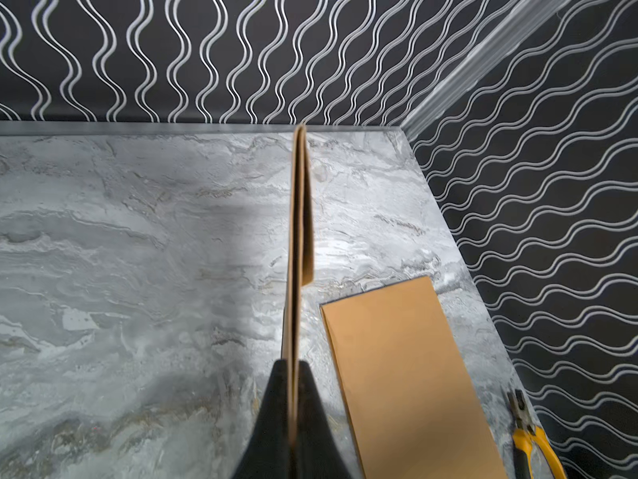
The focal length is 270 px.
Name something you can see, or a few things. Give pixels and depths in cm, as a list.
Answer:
- marble table (82, 269): 27.6 cm

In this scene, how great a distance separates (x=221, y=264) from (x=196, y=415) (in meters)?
0.162

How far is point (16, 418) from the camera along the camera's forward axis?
223 millimetres

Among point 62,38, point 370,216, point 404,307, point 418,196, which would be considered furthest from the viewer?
point 418,196

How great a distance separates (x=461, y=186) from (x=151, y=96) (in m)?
0.638

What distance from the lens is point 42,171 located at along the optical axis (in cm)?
28.5

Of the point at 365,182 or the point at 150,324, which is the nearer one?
the point at 150,324

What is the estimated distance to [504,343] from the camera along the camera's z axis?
0.613 metres

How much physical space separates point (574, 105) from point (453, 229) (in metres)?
0.292

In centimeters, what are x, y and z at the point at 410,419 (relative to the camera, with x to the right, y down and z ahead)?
(12.9, 24.1, 41.1)

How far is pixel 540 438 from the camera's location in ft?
1.648

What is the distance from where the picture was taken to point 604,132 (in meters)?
0.449

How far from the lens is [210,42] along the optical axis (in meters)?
0.321

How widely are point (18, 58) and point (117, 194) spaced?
6.09 inches

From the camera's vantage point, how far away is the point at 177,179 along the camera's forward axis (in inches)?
14.17

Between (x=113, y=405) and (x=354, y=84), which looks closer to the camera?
(x=113, y=405)

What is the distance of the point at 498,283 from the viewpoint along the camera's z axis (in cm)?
60.8

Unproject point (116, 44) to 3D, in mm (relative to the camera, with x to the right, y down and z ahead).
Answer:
(-229, -206, 272)
